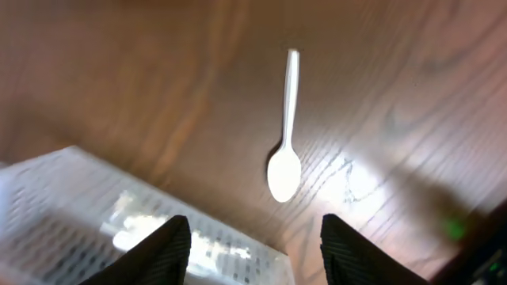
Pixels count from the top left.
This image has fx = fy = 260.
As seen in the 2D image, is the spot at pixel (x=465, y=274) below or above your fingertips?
below
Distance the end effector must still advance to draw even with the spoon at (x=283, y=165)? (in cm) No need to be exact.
19 cm
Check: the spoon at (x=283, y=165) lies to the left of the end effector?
no
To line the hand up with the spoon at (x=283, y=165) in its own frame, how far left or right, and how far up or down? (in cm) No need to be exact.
right 4 cm, down 8 cm
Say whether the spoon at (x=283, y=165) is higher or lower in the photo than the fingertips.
higher
